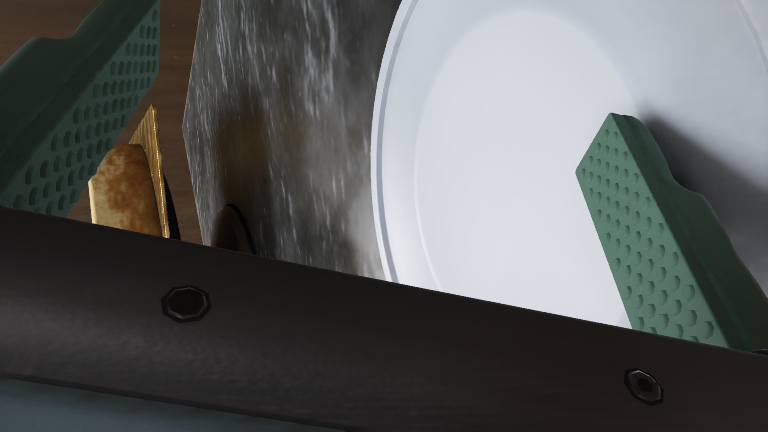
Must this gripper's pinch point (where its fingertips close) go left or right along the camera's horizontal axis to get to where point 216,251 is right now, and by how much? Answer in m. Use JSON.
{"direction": "left", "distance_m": 0.019}

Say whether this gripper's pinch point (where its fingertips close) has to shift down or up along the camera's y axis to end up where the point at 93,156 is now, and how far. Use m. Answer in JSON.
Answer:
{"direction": "down", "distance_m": 0.020}

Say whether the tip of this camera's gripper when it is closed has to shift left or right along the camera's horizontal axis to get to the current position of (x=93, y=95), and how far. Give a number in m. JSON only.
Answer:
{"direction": "left", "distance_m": 0.053}

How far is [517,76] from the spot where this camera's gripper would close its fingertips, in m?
0.064

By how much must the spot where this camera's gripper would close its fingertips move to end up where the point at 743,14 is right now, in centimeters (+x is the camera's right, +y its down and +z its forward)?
(7.6, -1.2, -2.1)

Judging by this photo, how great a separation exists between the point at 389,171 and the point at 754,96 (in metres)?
0.170

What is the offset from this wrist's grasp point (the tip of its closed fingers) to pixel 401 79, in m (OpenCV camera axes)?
(0.007, -0.029, 0.113)

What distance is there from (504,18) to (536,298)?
3.66 inches

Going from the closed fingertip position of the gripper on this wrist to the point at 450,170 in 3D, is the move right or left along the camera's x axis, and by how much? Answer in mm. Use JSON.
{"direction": "right", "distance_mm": 25}

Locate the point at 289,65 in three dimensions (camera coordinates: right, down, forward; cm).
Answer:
(-6.8, -10.8, 43.1)

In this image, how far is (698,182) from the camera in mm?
142

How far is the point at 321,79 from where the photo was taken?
0.378 m

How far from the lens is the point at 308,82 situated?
0.399 meters

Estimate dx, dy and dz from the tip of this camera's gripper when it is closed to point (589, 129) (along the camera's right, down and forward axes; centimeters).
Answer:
(5.7, 0.6, 2.0)

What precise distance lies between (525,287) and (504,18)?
0.090 metres

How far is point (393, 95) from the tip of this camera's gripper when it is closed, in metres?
0.122

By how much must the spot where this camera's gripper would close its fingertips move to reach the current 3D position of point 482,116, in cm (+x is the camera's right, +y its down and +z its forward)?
(3.4, -0.5, 6.4)

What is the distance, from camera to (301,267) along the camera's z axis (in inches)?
2.64

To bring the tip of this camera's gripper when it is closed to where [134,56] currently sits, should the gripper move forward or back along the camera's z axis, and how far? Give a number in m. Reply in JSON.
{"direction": "back", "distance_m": 0.025}

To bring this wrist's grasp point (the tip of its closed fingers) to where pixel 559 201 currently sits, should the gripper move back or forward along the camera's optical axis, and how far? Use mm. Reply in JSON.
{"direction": "forward", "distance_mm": 34}
